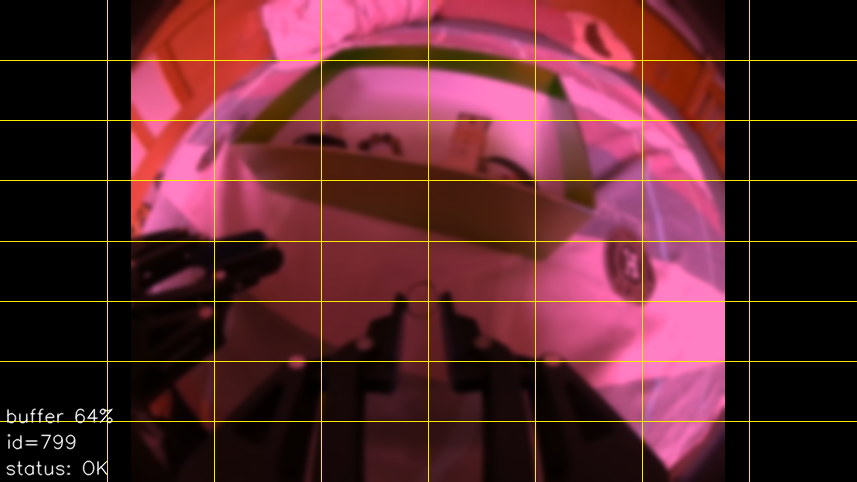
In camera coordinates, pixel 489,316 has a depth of 146 millimetres.
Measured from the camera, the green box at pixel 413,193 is 134 millimetres away.
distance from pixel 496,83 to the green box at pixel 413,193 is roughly 204 millimetres
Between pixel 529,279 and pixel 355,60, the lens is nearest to pixel 529,279.
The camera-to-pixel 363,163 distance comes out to 120 millimetres.
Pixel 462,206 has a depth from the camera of 130 millimetres.
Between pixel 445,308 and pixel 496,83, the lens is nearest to pixel 445,308.
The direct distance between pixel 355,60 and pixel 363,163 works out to 238 millimetres.
